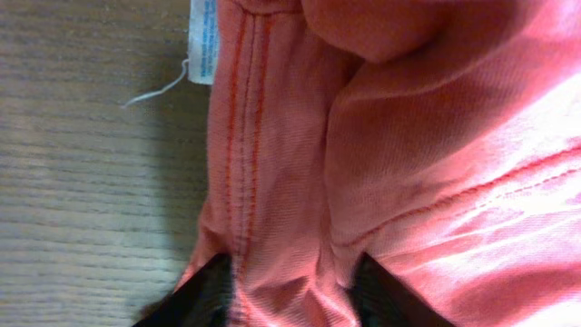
Input: how far is the fabric at pixel column 394, row 127 off the gripper centerline, left or right? In centimetres, please.
Output: It's 2.7 centimeters right.
Input: How far do I need to slide sideways to line up with the small white label? In centimetres, please.
Output: 2.3 centimeters left, more or less.
Input: how far ahead of the gripper tips is the small white label along its axis
In centimetres, please.
Output: Approximately 1.4 centimeters.
